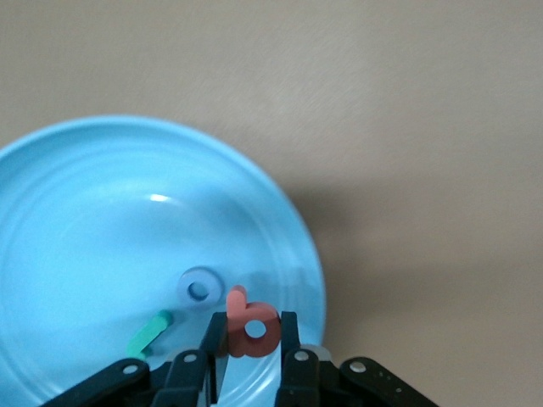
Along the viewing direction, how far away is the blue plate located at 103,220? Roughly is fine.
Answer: Around 18 centimeters.
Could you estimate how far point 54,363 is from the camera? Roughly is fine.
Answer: It's roughly 18 centimeters from the lens.
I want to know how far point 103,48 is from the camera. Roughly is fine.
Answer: 17 centimeters from the camera.
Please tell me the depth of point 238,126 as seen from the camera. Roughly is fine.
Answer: Looks like 18 centimeters.
